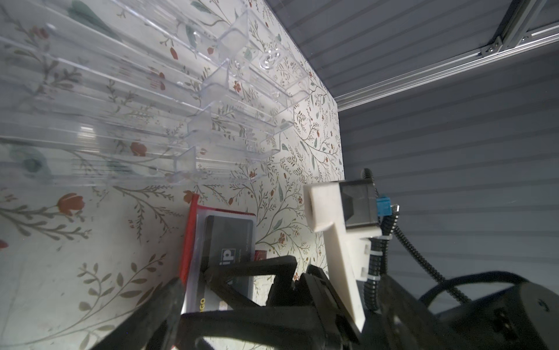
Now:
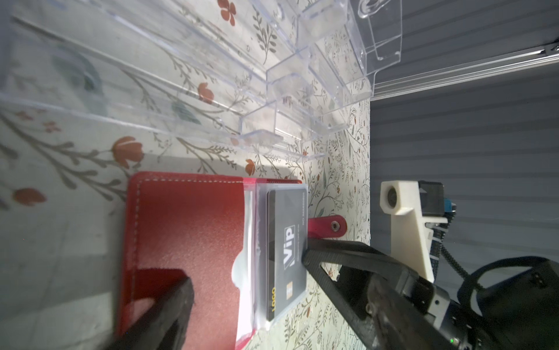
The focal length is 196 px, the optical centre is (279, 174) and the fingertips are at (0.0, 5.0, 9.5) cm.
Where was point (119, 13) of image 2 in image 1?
[55, 110]
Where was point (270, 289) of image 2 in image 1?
[199, 300]
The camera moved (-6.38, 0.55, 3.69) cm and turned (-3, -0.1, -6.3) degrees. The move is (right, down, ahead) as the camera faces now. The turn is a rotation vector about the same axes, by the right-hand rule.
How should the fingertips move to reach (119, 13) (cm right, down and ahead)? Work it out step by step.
Match in image 1: (55, 110)
Lens distortion: small
Corrected for the turn = (55, 110) rotated by (3, 0.1, 6.3) degrees = (60, 74)
Parallax in y = 74 - 13 = 61 px
Pixels from centre = 74 - 174 = -100 px
Depth = (focal length × move down - pixels from centre × move ahead) / parallax = (196 × 0.55 - (-100) × 3.69) / 61 = (107.8 - (-369)) / 61 = 476.8 / 61 = 7.8 cm
Right of the camera ≈ -6.4 cm
Down from the camera ≈ -6.0 cm
From the fingertips = (right, down, depth) - fingertips = (-6.4, -6.0, 7.8) - (0.0, 5.0, 9.5) = (-6.4, -11.0, -1.7) cm
Between the fingers? no
